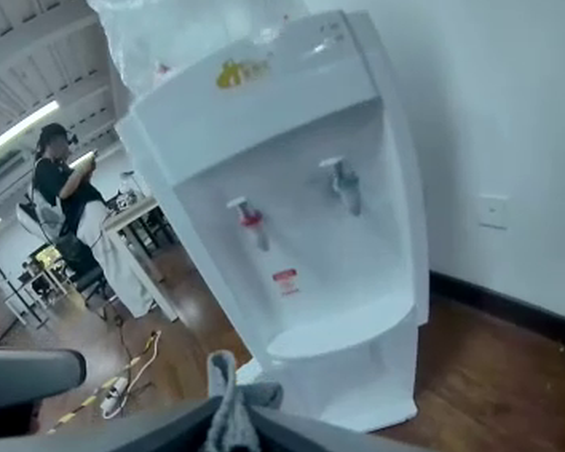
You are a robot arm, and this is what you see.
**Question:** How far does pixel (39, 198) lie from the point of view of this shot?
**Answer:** 1.069 meters

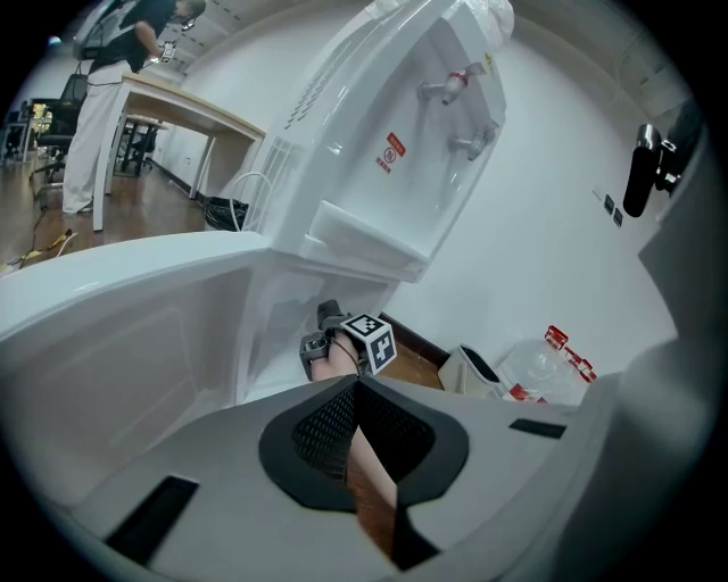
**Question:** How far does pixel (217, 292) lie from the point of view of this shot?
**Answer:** 0.132 meters

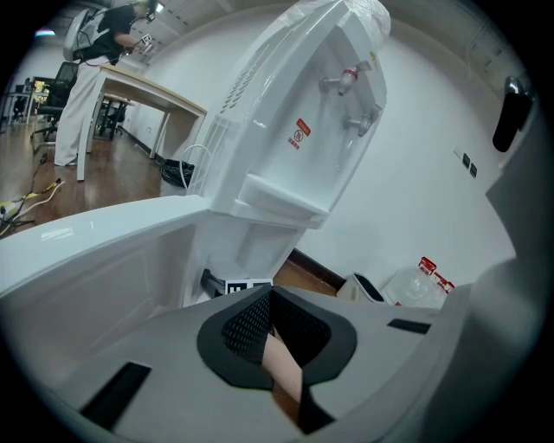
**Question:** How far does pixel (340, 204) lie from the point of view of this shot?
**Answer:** 0.721 meters

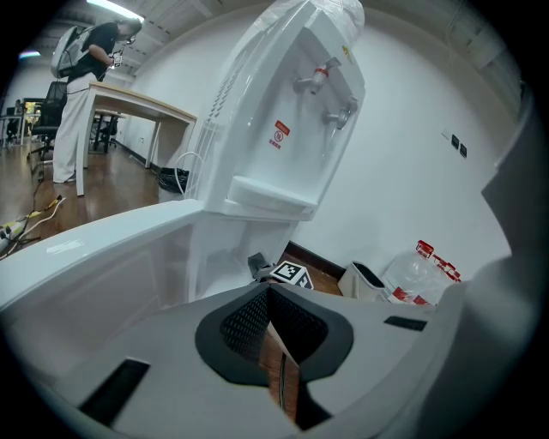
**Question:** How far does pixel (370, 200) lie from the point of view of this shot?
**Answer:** 0.663 meters

